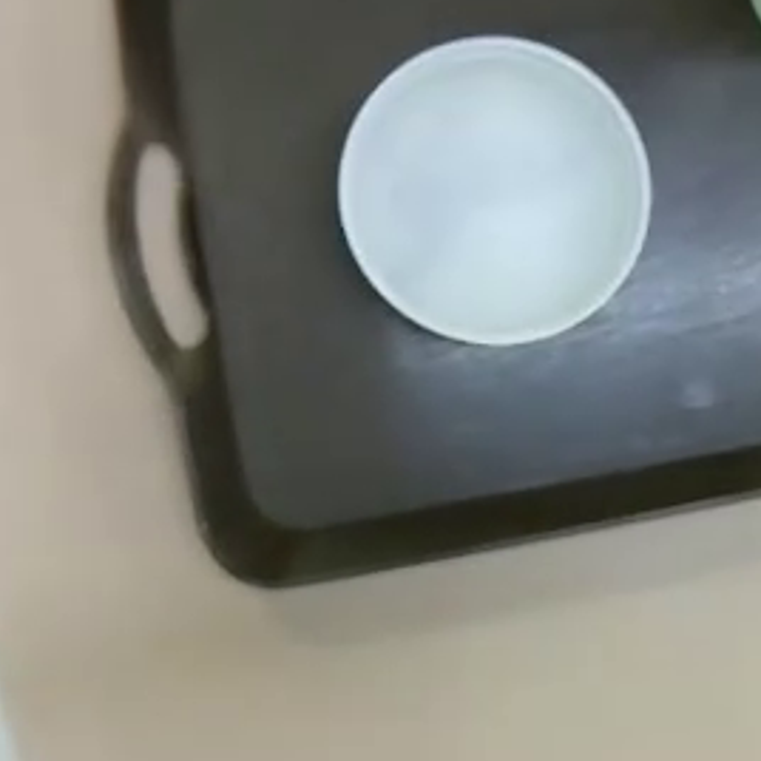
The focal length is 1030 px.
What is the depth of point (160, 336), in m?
0.405
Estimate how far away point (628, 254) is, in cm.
43.0
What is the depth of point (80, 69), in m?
0.384
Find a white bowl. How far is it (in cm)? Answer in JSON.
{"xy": [495, 168], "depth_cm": 41.0}
